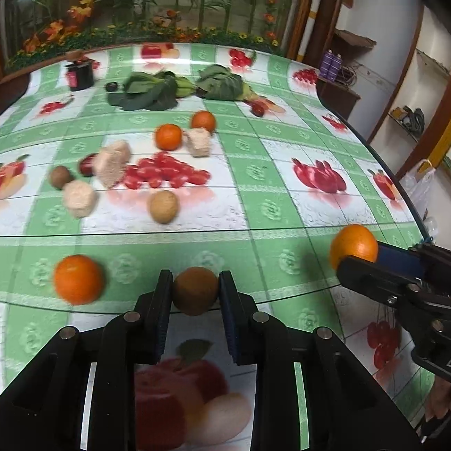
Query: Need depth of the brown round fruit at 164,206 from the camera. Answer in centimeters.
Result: 15
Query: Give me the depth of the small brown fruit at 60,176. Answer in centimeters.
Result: 16
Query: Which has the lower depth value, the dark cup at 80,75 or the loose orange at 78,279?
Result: loose orange
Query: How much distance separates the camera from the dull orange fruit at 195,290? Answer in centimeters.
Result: 11
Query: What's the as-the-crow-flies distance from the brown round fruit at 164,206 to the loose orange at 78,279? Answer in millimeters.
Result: 77
